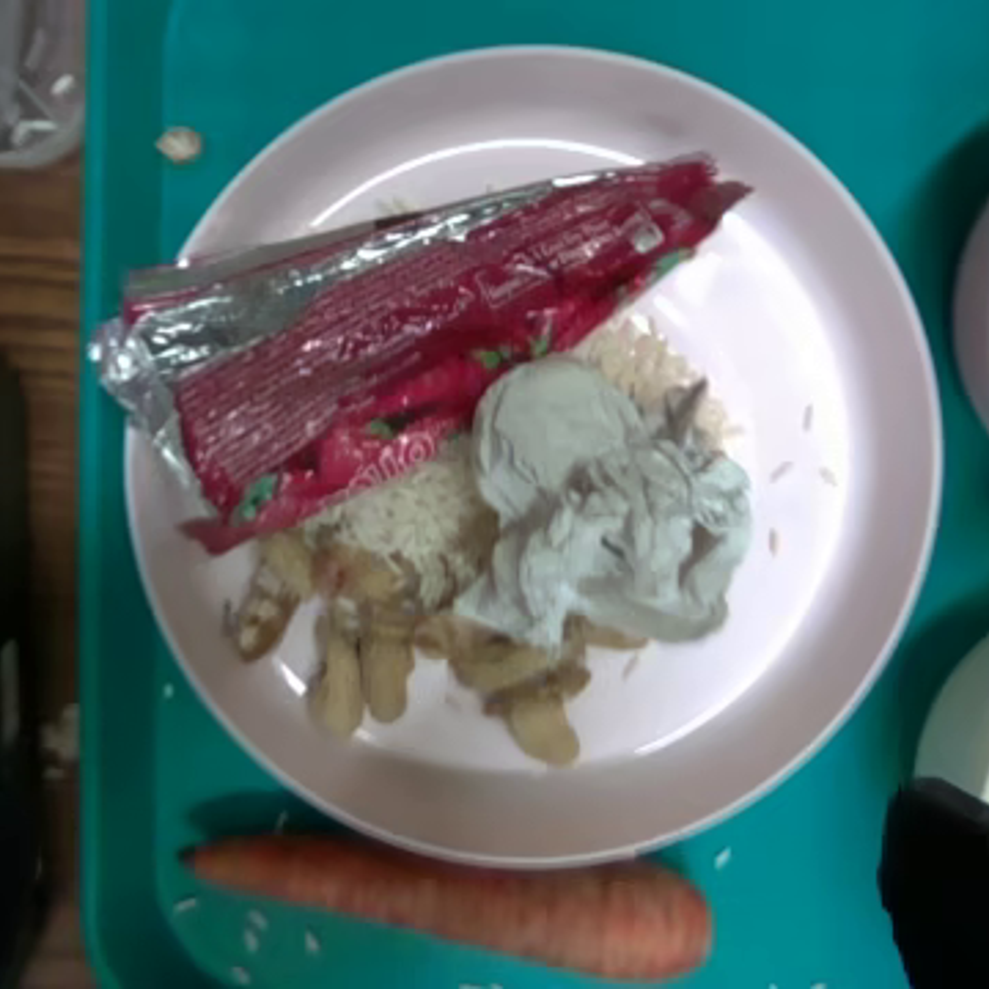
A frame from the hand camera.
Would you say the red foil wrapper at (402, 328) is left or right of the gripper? Left
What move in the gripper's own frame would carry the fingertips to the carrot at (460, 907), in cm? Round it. Right: 0cm; down: 11cm; forward: 8cm
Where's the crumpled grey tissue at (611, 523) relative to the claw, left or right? Right
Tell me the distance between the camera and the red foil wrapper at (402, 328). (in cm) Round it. 18cm
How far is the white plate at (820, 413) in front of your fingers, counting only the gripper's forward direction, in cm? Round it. 14cm
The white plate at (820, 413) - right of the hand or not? Yes
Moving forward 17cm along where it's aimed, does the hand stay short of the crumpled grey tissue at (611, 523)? No
